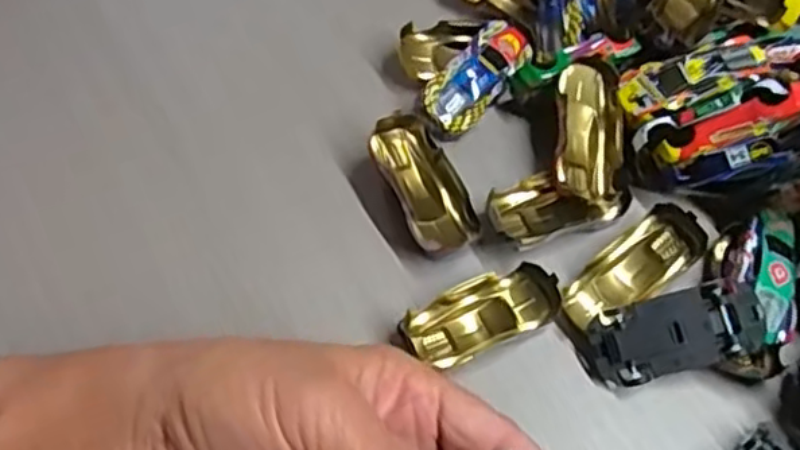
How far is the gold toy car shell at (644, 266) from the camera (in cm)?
32.7
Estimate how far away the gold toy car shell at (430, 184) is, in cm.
33.9
